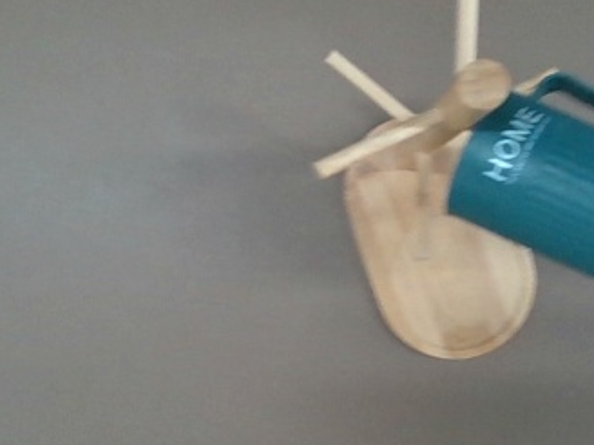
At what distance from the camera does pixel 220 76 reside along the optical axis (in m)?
0.63

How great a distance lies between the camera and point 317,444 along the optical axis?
2.032 feet

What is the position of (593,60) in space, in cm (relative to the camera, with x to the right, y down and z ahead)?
(26.2, -14.3, 62.3)

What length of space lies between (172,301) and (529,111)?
0.36 meters

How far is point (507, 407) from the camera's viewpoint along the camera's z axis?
0.62 m

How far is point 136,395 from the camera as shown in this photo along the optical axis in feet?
2.04

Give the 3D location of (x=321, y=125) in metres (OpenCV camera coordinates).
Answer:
(0.022, -0.085, 0.626)

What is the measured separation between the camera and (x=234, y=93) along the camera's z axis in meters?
0.63

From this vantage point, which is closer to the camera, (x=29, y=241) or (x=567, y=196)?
(x=567, y=196)

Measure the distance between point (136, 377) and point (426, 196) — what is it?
0.994ft

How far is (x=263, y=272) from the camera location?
0.62 meters

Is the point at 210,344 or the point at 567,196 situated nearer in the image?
the point at 567,196

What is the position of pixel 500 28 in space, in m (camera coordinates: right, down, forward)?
(0.180, -0.171, 0.625)

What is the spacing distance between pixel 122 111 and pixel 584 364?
0.47 m

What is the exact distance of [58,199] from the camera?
62.9 centimetres

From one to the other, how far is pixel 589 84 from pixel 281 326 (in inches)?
13.67

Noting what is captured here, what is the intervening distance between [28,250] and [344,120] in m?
0.30

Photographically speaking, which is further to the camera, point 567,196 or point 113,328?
point 113,328

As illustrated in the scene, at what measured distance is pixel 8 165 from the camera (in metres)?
0.63

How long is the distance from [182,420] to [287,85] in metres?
0.31

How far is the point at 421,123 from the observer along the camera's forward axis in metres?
0.38
